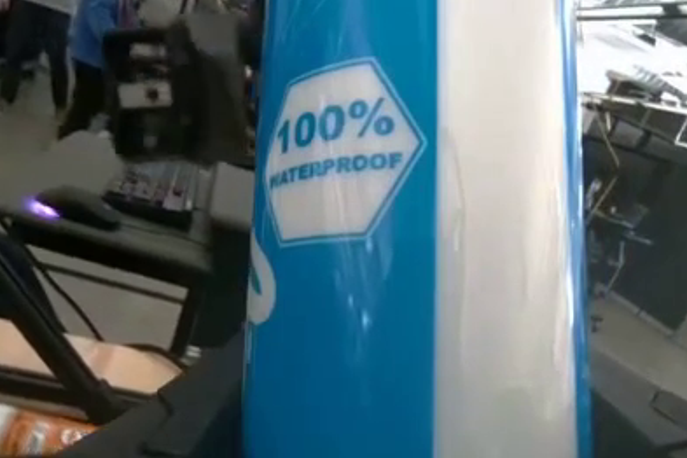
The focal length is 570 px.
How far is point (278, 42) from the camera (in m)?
0.080
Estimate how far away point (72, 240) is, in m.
0.839
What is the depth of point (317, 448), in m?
0.067
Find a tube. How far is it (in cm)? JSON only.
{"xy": [415, 404], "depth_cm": 6.4}
